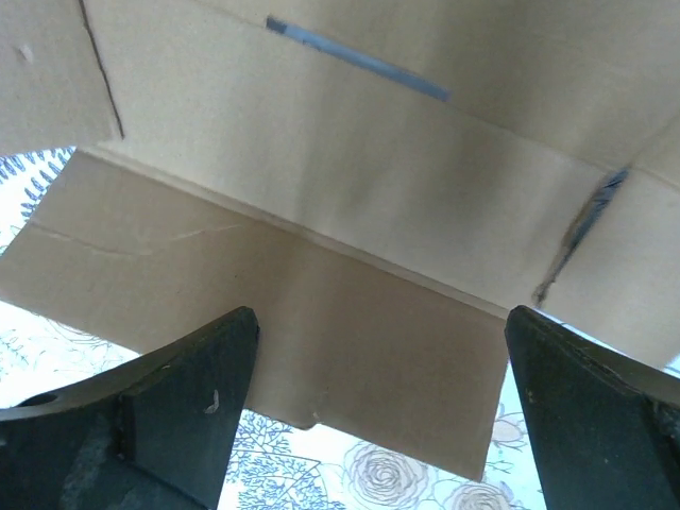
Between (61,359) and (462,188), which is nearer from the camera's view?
(462,188)

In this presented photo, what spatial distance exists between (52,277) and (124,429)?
100mm

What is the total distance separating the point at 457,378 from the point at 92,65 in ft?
0.511

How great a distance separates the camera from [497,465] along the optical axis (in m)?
0.183

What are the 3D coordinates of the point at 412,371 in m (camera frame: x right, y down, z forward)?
(0.025, 0.040, 0.156)

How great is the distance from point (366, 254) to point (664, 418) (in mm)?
118

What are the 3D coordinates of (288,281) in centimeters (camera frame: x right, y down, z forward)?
(-1.8, 0.9, 16.5)

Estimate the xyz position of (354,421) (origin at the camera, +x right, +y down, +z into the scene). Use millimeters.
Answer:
(5, 54, 149)

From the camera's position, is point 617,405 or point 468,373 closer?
point 617,405

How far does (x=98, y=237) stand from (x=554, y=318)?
0.164 metres

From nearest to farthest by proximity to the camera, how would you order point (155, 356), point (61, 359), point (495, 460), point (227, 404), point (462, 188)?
point (155, 356) < point (227, 404) < point (462, 188) < point (495, 460) < point (61, 359)

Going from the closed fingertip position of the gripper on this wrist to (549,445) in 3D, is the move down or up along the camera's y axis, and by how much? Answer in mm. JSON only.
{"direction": "down", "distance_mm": 27}

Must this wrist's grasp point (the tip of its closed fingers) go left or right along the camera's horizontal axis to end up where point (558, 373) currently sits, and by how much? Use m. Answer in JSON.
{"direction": "right", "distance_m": 0.037}

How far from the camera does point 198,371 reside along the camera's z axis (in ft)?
0.349

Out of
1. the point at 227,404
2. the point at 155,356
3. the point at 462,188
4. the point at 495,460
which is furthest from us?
the point at 495,460

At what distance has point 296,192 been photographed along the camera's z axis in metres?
0.164

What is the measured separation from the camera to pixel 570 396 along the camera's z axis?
9.4cm

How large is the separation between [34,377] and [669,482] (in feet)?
0.773

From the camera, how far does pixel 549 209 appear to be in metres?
0.144

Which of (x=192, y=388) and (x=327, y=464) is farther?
(x=327, y=464)

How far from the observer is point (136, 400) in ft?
0.268

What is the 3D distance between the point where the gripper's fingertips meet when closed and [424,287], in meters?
0.029

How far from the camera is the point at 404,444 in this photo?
14.7 cm

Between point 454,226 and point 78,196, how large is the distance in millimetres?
131

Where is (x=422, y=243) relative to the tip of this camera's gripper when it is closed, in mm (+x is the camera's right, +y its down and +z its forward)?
(16, -24, 14)

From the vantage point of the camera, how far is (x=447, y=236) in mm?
158

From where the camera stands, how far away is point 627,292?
0.491 ft
